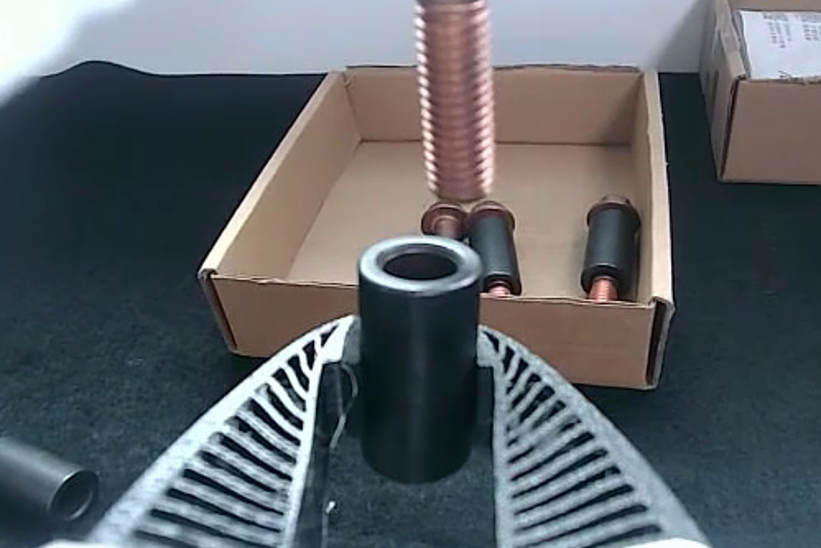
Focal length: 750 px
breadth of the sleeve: 1.8 centimetres.
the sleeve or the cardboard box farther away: The cardboard box.
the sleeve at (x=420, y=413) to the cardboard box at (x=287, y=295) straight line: 13.5 centimetres.
